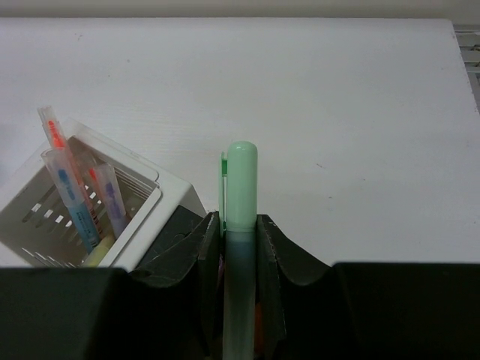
- If the white organizer near [39, 232] were knocked straight sideways toward the closer of the photo's left and right edges, which edge would it head for, right or left?
= left
- Of the two upright gridlines in a rule-of-thirds overlay, which one, right or left, is closer to the white organizer near [39, 232]?
= left
